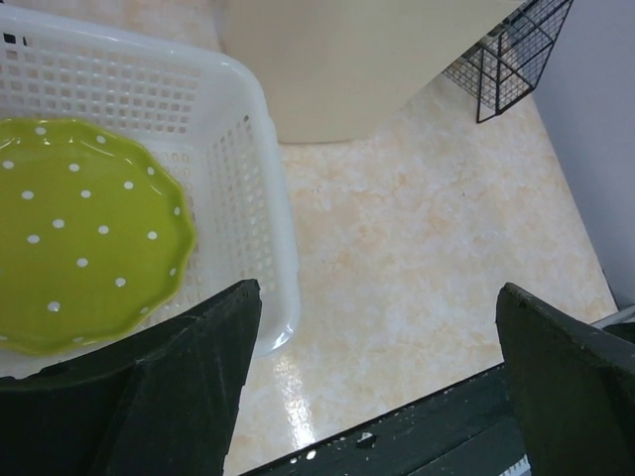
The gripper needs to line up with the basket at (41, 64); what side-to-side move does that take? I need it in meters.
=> Left by 0.253 m
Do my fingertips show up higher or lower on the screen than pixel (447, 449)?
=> Higher
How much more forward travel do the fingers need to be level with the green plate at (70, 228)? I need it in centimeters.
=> 14.7 cm
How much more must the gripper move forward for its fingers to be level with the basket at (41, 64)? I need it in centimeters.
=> 22.5 cm
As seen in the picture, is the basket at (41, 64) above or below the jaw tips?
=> Above
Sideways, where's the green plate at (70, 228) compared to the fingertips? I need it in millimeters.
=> Left by 247 mm
